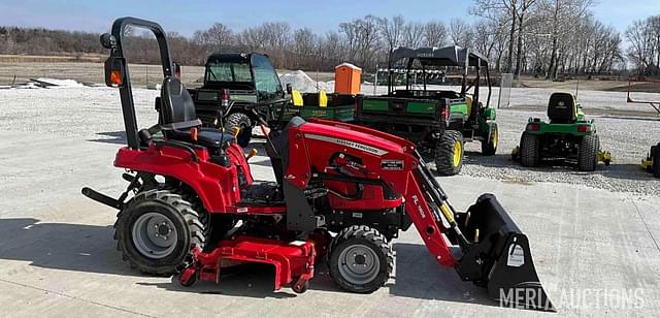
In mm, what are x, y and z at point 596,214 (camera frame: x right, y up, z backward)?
(3280, -679, -7070)

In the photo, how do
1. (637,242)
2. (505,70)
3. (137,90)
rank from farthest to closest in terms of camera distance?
(505,70) → (137,90) → (637,242)

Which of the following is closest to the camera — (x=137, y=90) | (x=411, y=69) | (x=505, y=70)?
(x=411, y=69)

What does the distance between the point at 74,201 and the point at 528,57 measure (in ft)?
248

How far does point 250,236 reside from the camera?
4703mm

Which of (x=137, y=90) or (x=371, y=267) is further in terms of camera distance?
(x=137, y=90)

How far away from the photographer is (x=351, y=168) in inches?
178

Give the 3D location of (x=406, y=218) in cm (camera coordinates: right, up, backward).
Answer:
(61, -47, -459)

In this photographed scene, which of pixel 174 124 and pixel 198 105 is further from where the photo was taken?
pixel 198 105

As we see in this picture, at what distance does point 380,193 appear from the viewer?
4.55 metres

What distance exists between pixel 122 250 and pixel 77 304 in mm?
654

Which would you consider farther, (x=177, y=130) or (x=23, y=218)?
(x=23, y=218)

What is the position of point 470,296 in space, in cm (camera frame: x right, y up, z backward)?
(108, -106, -443)

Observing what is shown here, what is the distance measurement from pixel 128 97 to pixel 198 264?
1.50 metres

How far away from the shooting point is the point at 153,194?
15.2 ft

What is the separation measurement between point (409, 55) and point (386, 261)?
723cm

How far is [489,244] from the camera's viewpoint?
14.1ft

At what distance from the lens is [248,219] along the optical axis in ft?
15.9

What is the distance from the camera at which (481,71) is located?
11578 mm

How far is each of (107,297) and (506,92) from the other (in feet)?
90.8

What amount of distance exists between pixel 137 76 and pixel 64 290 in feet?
139

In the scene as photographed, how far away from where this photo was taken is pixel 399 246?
18.5 feet

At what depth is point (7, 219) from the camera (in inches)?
244
